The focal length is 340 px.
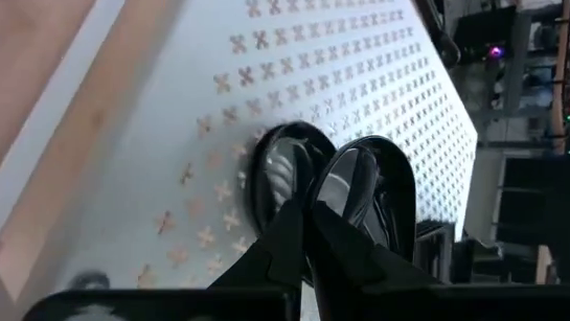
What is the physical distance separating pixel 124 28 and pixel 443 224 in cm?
24.9

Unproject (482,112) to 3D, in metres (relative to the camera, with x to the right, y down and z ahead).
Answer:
(1.826, -0.444, 3.168)

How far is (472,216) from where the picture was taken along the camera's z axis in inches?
145.11

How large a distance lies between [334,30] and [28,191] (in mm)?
197

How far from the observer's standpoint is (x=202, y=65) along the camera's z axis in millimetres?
107

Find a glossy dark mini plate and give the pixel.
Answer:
(365,188)

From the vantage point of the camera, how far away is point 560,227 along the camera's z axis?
3564mm

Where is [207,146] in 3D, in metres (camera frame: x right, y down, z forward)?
(-0.025, -0.004, 0.110)

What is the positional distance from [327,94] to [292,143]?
3.7 cm

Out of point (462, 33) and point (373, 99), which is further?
point (462, 33)

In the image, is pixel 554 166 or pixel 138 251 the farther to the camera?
pixel 554 166

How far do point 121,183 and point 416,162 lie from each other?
0.200 meters

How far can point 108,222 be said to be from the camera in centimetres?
8.8

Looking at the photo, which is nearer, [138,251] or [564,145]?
[138,251]

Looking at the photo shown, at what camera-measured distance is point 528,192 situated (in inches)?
149.60

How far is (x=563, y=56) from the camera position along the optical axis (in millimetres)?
2815

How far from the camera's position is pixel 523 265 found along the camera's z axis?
8.087 feet

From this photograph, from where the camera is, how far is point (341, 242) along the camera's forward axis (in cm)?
7.7
